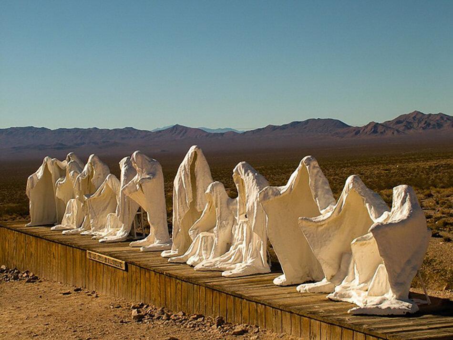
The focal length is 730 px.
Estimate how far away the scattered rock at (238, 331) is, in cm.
878.1
